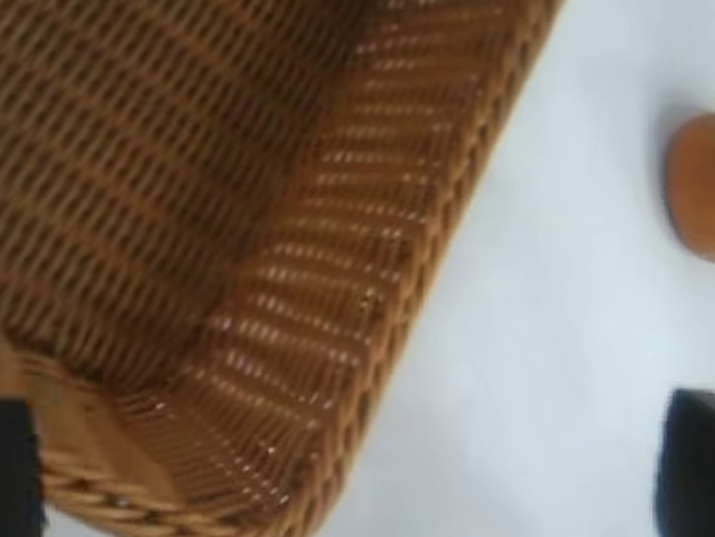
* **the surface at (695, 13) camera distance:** 0.532 meters
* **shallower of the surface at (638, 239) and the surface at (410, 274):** The surface at (410, 274)
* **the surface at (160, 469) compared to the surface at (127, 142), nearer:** The surface at (160, 469)
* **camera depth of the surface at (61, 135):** 0.324 meters
